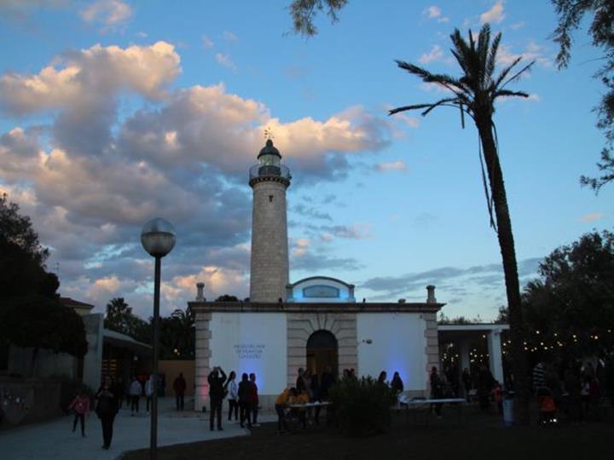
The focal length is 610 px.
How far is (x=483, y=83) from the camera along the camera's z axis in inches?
640

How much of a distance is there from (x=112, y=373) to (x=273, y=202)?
53.7 feet

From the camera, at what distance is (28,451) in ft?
41.6

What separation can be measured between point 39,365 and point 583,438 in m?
24.3

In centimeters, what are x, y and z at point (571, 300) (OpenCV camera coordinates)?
(1432, 380, 3322)

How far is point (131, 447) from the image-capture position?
1345 centimetres

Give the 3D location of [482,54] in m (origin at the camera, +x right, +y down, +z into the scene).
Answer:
(4.61, -4.61, 16.17)

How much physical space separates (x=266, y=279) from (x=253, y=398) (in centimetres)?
1782

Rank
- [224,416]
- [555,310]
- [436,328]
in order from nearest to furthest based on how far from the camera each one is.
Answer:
[224,416]
[436,328]
[555,310]

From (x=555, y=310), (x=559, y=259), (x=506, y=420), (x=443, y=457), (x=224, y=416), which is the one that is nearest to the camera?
(x=443, y=457)

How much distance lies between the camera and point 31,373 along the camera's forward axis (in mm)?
26781

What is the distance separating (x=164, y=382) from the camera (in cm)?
3909

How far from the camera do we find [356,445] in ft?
38.1

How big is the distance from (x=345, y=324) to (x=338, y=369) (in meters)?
1.86

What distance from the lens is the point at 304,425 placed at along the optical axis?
15.7 metres

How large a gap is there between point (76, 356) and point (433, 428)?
1767cm

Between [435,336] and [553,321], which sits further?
[553,321]

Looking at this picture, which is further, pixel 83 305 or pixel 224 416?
pixel 83 305

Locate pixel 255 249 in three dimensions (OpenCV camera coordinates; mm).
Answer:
(-2955, 1099, 35188)

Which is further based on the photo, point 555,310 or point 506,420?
point 555,310

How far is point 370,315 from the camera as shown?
25.3 m

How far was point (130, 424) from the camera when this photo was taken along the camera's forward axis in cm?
1978

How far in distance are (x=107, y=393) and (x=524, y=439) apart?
8486 millimetres
